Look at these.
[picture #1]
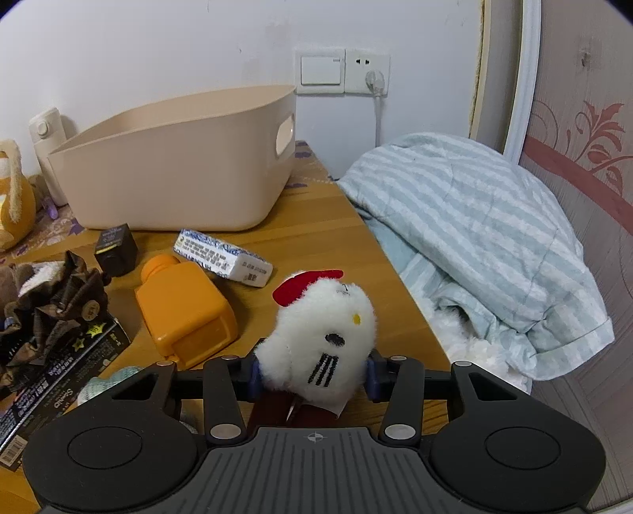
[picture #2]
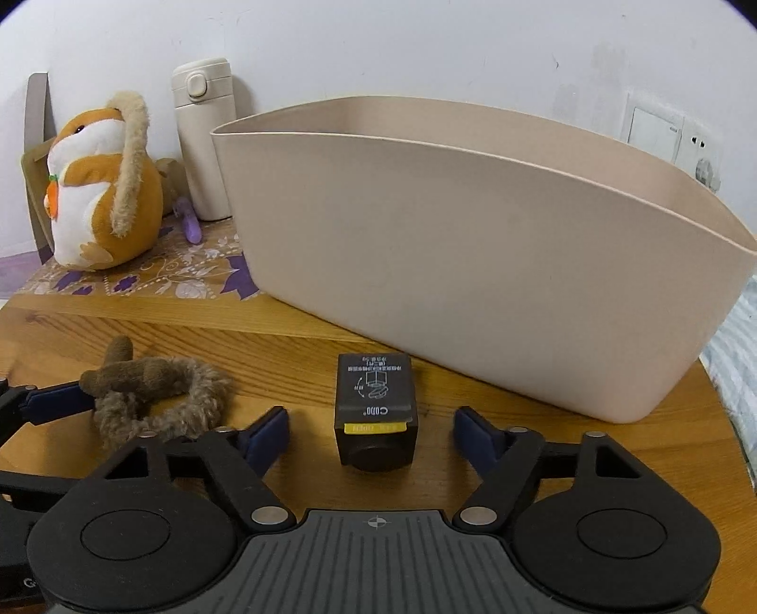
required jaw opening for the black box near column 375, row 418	32 mm.
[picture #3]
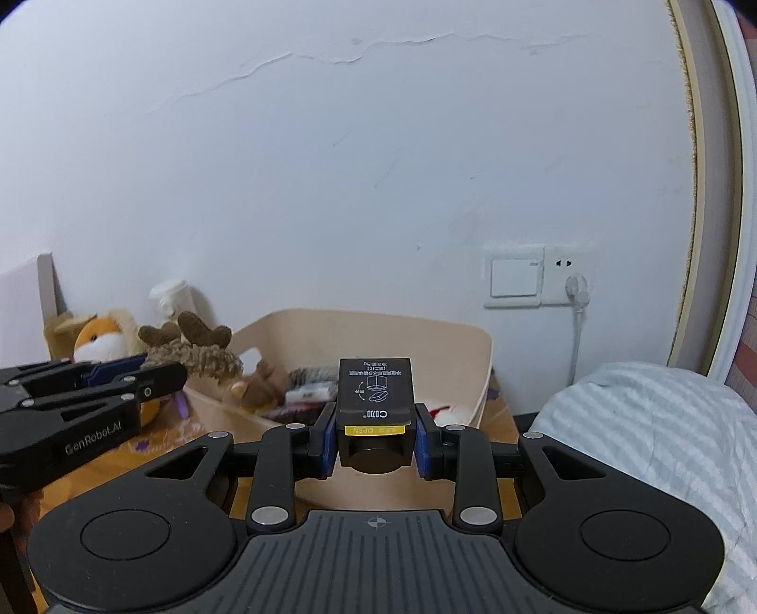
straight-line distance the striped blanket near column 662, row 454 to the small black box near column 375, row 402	336 mm.
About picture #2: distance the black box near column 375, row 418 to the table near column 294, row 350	90 mm.
